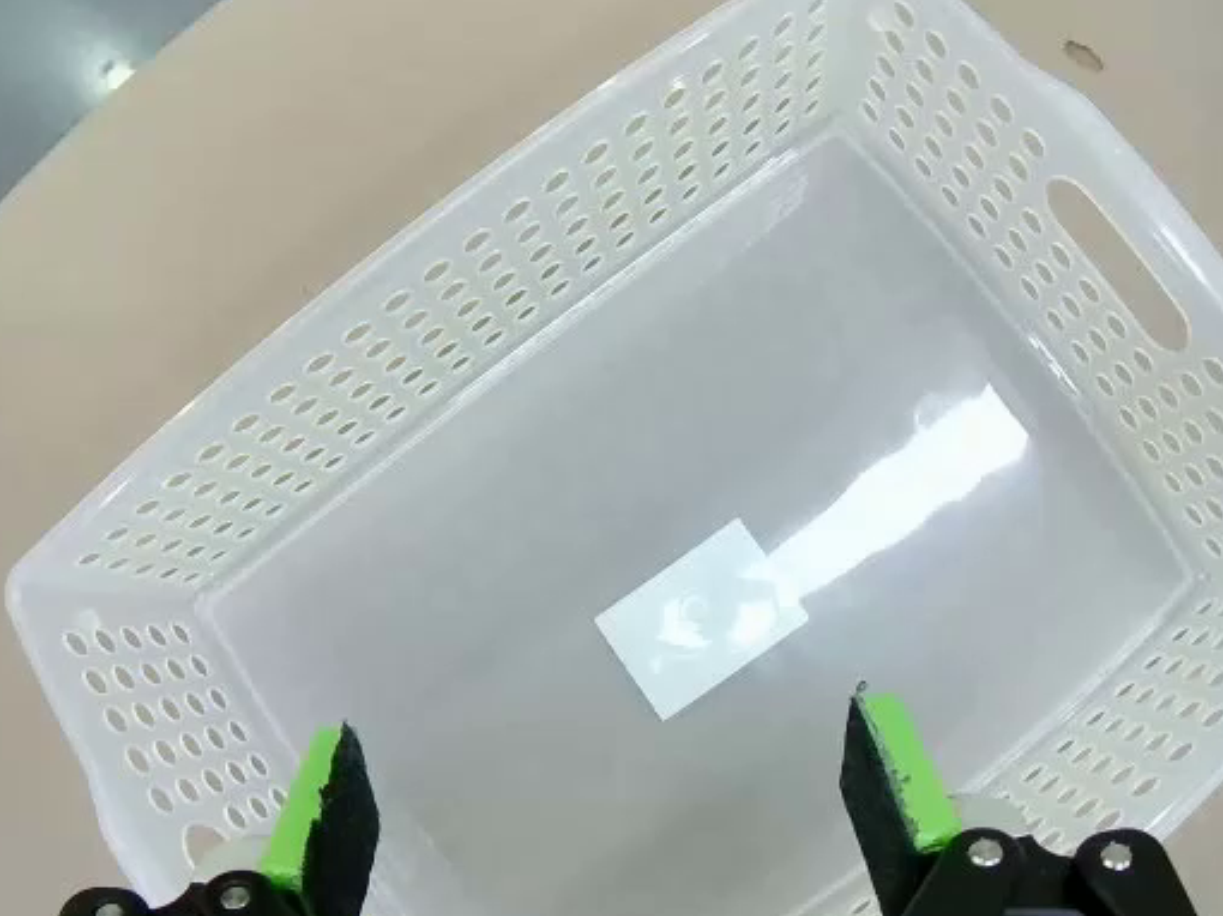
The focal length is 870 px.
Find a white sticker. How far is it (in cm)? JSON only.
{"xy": [718, 607], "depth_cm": 23.7}
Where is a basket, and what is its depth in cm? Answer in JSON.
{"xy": [826, 368], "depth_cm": 24.2}
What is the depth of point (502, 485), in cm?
25.1
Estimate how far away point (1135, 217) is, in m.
0.165
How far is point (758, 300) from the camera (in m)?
0.247
